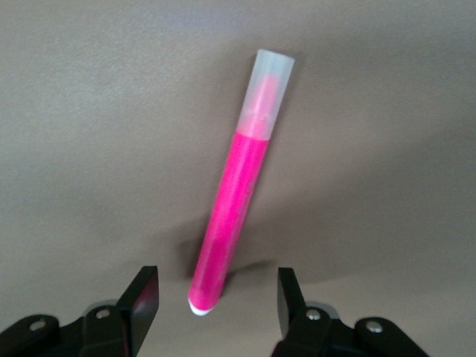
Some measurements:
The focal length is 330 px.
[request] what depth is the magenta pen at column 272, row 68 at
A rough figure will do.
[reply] 14 cm
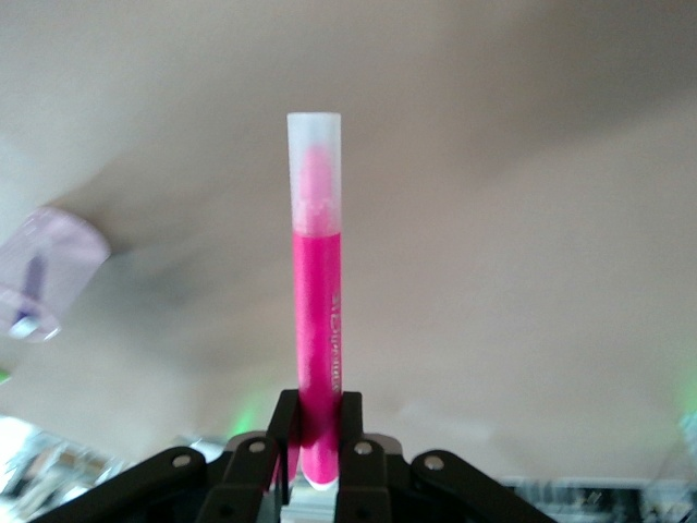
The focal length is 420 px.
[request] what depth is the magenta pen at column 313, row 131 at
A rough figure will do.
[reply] 11 cm
